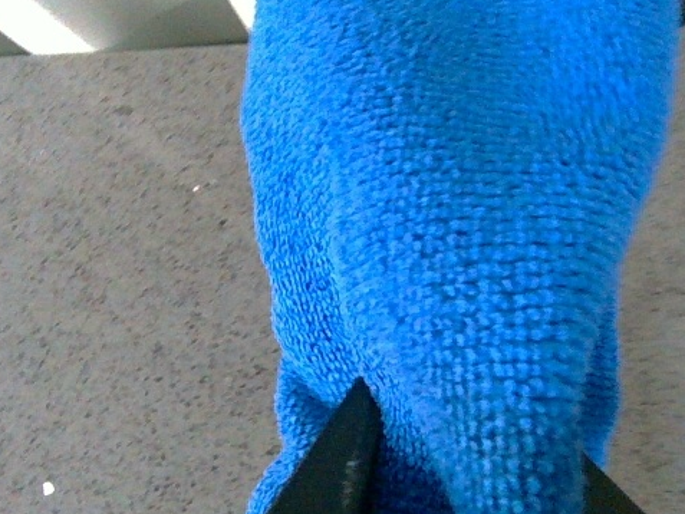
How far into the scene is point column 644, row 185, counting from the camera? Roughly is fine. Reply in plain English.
In this image, the depth of point column 644, row 185 is roughly 8 cm.
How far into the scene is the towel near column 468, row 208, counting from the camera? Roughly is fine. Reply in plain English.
In this image, the depth of the towel near column 468, row 208 is roughly 7 cm.
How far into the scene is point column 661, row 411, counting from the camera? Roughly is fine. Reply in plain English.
In this image, the depth of point column 661, row 411 is roughly 23 cm.
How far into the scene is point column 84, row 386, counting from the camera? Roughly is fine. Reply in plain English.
In this image, the depth of point column 84, row 386 is roughly 29 cm.
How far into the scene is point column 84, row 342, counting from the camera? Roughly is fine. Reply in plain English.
In this image, the depth of point column 84, row 342 is roughly 30 cm.
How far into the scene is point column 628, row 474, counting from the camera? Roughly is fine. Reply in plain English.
In this image, the depth of point column 628, row 474 is roughly 23 cm.
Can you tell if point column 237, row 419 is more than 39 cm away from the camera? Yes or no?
no
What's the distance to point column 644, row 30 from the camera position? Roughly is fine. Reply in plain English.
Looking through the camera, point column 644, row 30 is about 9 cm away.
